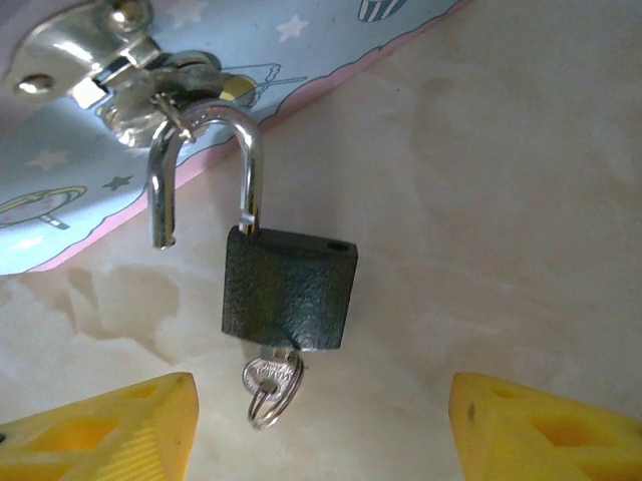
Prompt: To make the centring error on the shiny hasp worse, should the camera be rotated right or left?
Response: right

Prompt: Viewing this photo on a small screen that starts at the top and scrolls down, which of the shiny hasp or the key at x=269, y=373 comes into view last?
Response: the key

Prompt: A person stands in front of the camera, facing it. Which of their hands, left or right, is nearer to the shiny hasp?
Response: right

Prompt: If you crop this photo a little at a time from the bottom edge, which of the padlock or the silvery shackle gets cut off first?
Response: the padlock

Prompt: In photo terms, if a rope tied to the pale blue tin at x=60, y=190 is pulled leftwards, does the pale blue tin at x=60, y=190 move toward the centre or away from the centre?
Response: away from the centre

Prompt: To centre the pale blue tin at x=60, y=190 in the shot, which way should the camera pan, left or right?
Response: left

